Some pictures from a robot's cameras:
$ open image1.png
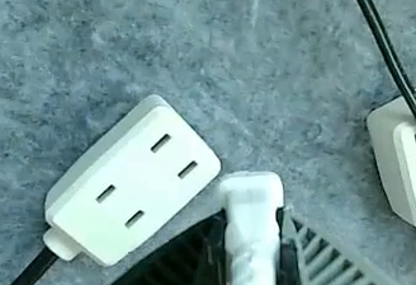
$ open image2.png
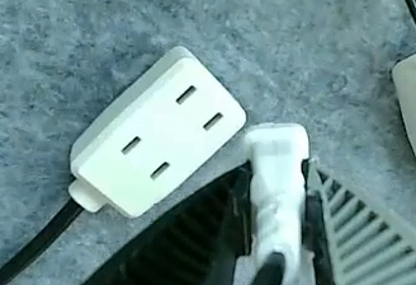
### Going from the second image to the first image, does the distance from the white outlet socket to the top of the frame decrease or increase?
increase

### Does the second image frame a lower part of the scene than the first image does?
yes

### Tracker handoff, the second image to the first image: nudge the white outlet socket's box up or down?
down

